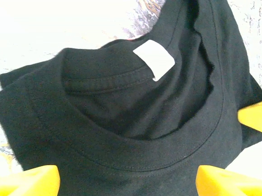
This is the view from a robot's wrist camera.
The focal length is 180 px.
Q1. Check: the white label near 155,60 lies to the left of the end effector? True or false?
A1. False.

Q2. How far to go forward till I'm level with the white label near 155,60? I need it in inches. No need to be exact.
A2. 3 in forward.

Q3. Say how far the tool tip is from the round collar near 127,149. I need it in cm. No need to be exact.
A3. It's 5 cm.

